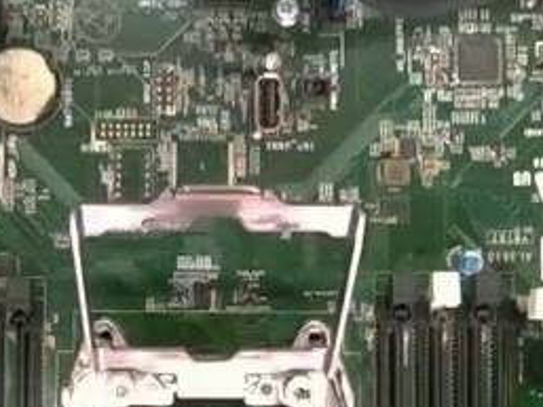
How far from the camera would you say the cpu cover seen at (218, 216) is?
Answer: 22.1 cm
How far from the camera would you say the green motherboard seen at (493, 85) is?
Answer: 23.2 cm
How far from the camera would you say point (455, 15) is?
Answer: 23.2 cm
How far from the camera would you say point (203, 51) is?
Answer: 22.4 cm
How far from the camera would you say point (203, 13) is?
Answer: 22.4 cm
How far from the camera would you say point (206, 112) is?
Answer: 22.3 cm
